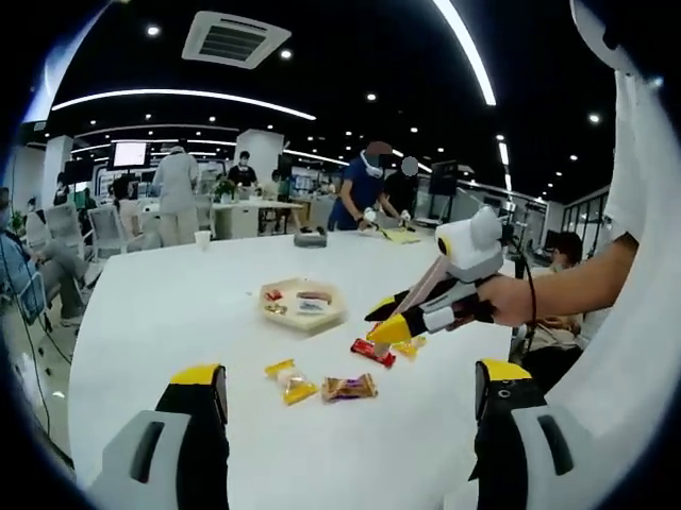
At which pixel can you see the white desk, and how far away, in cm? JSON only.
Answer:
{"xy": [160, 319], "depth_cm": 35.4}

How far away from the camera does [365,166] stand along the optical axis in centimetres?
178.8

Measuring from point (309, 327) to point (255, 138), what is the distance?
6.126 m

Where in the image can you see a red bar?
(371, 351)

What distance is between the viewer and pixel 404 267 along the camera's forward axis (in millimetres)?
965

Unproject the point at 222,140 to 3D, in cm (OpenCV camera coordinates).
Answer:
(-358.7, -349.8, 515.8)

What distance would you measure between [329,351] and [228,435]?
24.1 centimetres

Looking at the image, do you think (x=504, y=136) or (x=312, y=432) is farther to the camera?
(x=504, y=136)

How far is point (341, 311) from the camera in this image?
19.51 inches

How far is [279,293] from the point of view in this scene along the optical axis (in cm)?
55.1

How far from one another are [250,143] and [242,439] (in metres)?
6.293

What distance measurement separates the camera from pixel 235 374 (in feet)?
0.953

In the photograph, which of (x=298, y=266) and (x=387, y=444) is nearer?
(x=387, y=444)

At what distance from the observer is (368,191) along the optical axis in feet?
6.043

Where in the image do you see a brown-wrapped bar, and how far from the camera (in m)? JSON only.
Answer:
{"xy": [349, 387], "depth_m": 0.289}

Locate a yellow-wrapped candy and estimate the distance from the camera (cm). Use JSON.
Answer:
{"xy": [289, 381], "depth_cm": 28.6}

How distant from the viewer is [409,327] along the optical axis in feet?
0.756

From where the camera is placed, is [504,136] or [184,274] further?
[504,136]

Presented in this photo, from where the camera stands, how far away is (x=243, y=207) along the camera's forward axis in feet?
8.634

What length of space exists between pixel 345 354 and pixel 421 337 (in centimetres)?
17.3

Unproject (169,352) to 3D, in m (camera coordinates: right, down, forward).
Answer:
(-0.312, 0.161, 0.283)

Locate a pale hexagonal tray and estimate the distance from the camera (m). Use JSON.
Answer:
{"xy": [302, 306], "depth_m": 0.504}
